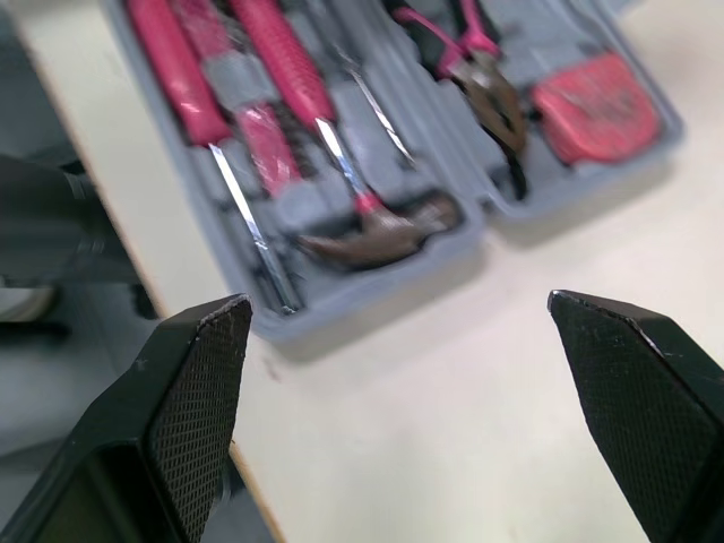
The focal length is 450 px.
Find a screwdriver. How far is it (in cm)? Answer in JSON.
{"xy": [170, 51], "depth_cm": 21.6}
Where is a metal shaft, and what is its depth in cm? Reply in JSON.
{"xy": [290, 300], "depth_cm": 19.5}
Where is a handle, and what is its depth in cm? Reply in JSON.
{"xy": [290, 65], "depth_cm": 22.1}
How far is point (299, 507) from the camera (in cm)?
18.2
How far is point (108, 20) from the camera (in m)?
0.219
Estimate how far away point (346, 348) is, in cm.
19.9
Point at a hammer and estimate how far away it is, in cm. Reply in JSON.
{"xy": [390, 238], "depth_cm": 20.2}
